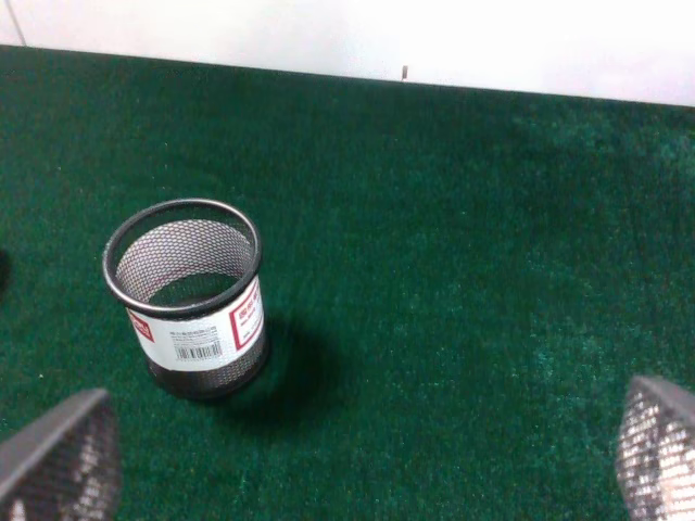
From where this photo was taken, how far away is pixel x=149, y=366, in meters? Roughly 0.421 m from the viewpoint.
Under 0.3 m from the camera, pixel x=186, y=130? no
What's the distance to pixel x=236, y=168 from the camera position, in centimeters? It's about 57.6 cm away.
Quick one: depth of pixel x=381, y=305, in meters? Roughly 0.478 m from the viewpoint.
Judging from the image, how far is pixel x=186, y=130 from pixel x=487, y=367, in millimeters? Estimated: 350 mm.
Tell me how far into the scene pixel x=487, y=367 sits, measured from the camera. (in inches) 17.5 in from the camera.
